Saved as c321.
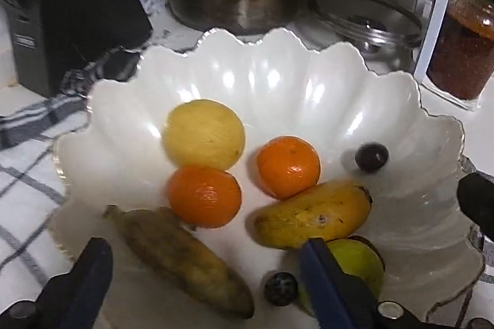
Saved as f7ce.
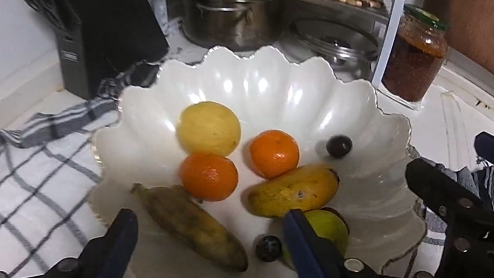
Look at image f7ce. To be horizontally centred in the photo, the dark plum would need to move left.
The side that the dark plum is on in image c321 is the right.
